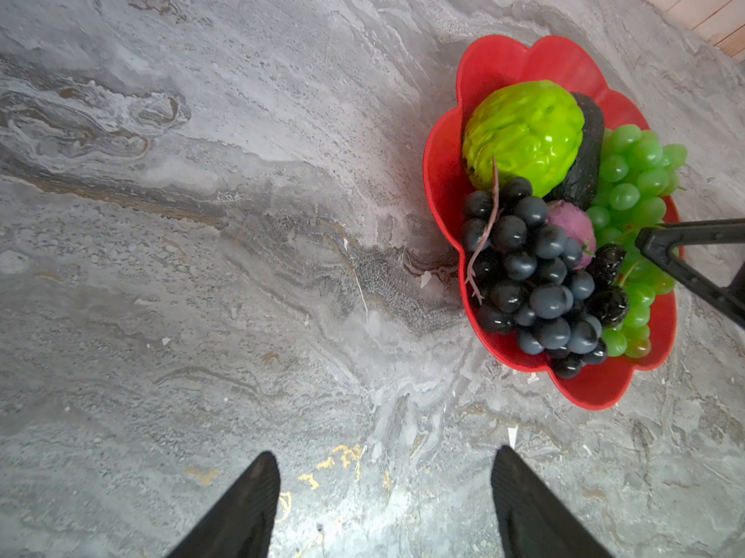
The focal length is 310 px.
Swinging the camera to the left, is the bumpy lime-green ball lost from view earlier or later than the middle of the current shot?
(A) earlier
(B) later
A
Were the bumpy lime-green ball exchanged with an item placed at the very middle of the picture, in which direction, left or right, would the bumpy lime-green ball be carried?
(A) right
(B) left
B
